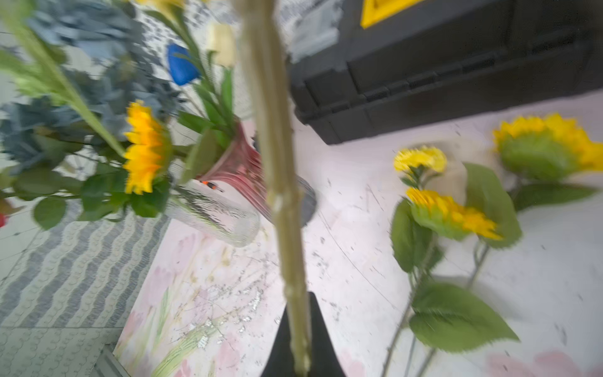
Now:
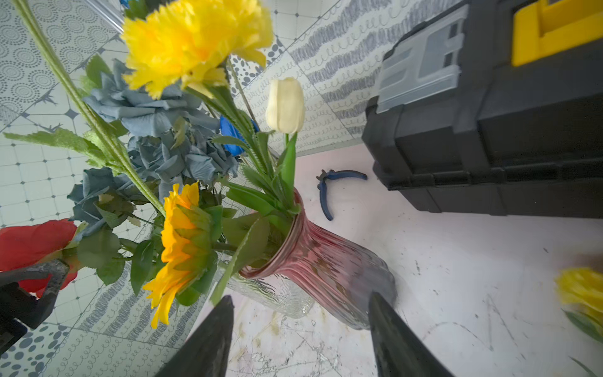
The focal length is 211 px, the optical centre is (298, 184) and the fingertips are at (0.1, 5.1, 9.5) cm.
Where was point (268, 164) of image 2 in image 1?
[213, 84]
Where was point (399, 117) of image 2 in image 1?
[304, 64]
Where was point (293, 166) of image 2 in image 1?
[231, 96]
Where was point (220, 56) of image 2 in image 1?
out of view
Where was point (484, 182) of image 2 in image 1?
[356, 105]
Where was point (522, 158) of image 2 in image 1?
[372, 87]
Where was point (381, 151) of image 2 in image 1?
[297, 93]
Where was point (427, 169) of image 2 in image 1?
[326, 103]
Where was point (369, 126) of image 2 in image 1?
[288, 73]
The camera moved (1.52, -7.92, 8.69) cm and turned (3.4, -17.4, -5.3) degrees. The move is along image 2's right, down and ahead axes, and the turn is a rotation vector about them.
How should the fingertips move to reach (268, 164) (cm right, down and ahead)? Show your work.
Same point in image 1: (213, 84)
Lens distortion: small, but non-square pixels can throw off triangulation
Estimated depth: about 16.2 cm
Right of the camera = (x - centre x) * depth / focal length = (268 - 298) * 16.2 / 211 = -2.3 cm
Down from the camera = (y - centre y) * depth / focal length = (164 - 184) * 16.2 / 211 = -1.5 cm
From the fingertips = (right, down, depth) - fingertips = (-2.3, -1.5, 16.2) - (0.1, 5.1, 9.5) = (-2.4, -6.6, 6.7) cm
Would closing now pinch that exact spot? no
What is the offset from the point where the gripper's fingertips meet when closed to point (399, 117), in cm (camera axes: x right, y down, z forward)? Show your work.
Same point in image 1: (304, 64)
Lens distortion: small, but non-square pixels can throw off triangulation
Estimated depth: about 22.3 cm
Right of the camera: about 10.6 cm
Down from the camera: about -6.5 cm
From the fingertips = (right, down, depth) - fingertips = (10.6, -6.5, 22.3) - (0.1, 5.1, 9.5) = (10.5, -11.6, 12.8) cm
Would closing now pinch that exact spot? no
